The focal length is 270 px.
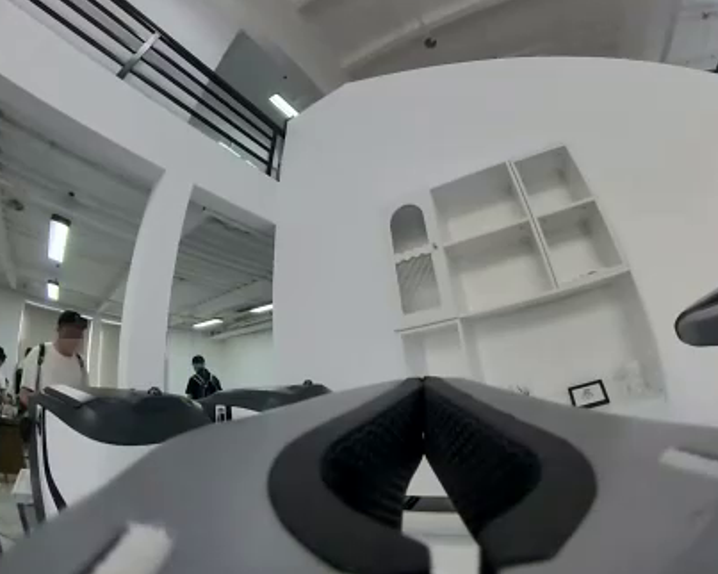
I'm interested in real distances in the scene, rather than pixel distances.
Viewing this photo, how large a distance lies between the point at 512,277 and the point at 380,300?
73.1 centimetres

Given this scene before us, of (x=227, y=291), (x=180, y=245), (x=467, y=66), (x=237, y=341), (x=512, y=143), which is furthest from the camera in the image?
(x=237, y=341)

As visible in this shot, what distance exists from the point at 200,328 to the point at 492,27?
27.236ft

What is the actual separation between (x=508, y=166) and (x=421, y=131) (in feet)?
2.79

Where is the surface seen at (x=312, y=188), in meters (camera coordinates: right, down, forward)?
(-0.401, -0.800, 2.153)

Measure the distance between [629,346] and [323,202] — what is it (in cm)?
209.4

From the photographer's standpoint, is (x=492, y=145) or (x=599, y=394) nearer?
(x=599, y=394)

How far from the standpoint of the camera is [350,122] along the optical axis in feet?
6.91

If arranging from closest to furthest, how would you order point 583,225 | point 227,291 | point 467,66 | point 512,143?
point 583,225, point 512,143, point 467,66, point 227,291

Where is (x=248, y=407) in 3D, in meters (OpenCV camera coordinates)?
(-0.473, 0.504, 1.113)

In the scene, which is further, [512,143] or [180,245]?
[180,245]

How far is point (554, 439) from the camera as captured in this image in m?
0.05

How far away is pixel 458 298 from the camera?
1124 mm

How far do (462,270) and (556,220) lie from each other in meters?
0.53

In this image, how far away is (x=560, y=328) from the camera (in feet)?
3.22

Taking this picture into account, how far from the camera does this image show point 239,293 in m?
4.63

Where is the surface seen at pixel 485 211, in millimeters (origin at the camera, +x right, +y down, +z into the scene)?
(664, -400, 1280)

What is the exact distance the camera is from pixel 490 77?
4.541ft

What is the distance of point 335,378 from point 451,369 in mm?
715

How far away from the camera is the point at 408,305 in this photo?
3.818 ft

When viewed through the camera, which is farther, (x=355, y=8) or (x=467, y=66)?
(x=355, y=8)

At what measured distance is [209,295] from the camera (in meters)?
4.68

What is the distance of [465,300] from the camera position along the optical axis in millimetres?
1246
